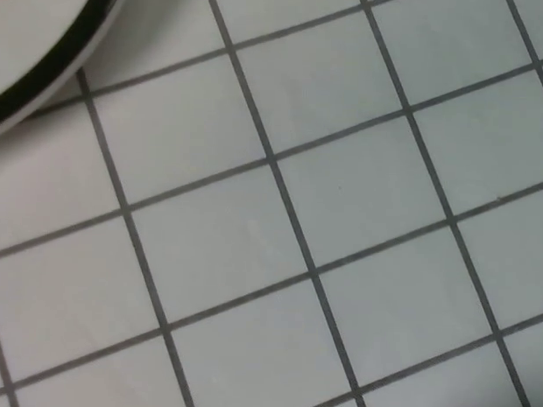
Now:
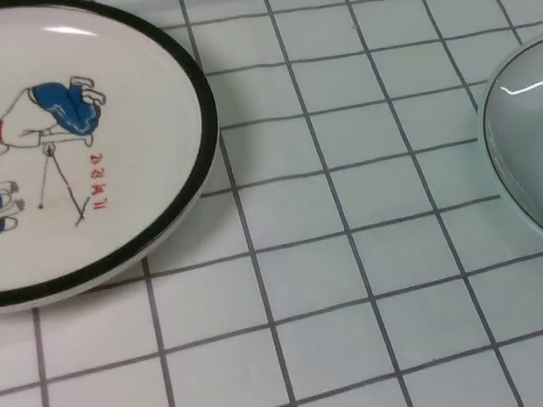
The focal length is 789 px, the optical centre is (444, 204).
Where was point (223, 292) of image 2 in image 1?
[197, 114]
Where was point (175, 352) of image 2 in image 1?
[144, 207]
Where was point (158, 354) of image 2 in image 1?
[121, 213]
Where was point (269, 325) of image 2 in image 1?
[268, 160]
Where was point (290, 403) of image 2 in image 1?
[308, 272]
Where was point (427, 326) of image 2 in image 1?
[488, 148]
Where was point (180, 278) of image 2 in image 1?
[134, 96]
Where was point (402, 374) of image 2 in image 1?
[456, 220]
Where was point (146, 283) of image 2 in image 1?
[87, 106]
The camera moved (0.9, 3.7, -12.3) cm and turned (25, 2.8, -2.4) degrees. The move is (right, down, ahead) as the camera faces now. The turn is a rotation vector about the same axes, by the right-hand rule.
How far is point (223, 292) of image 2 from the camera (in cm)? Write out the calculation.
Same point in image 1: (197, 114)
Lens distortion: small
With the camera's turn undone = (197, 114) rotated by (-25, -2.8, 2.4) degrees = (138, 457)
Parallax in y = 457 - 292 = 165 px
Pixels from centre = 457 - 204 = 253 px
Depth = (focal length × move down - pixels from centre × move ahead) / parallax = (789 × 3.7 - 253 × (-12.3)) / 165 = (2919.3 - (-3111.9)) / 165 = 6031.2 / 165 = 36.6 cm
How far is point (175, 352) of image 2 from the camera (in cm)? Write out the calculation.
Same point in image 1: (144, 207)
Lens distortion: small
With the camera's turn undone = (144, 207) rotated by (-25, -2.8, 2.4) degrees = (57, 564)
Parallax in y = 564 - 352 = 212 px
Pixels from centre = 564 - 204 = 360 px
Depth = (focal length × move down - pixels from centre × move ahead) / parallax = (789 × 3.7 - 360 × (-12.3)) / 212 = (2919.3 - (-4428)) / 212 = 7347.3 / 212 = 34.7 cm
